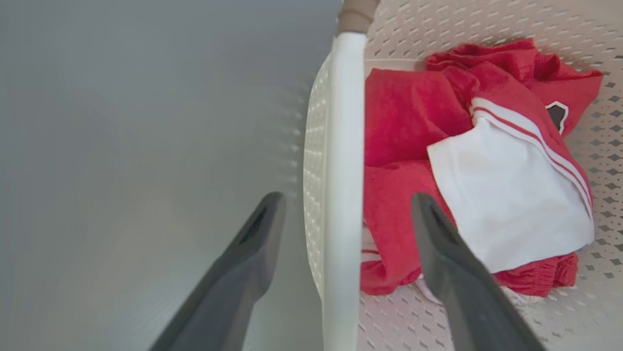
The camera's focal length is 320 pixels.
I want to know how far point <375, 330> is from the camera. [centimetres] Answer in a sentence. Its depth is about 19.1 cm.
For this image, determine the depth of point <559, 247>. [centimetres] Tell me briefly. About 20.3 cm from the camera.
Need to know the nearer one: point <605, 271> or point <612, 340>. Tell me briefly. Looks like point <612, 340>.
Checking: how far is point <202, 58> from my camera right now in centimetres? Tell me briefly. Maybe 21.7 cm.
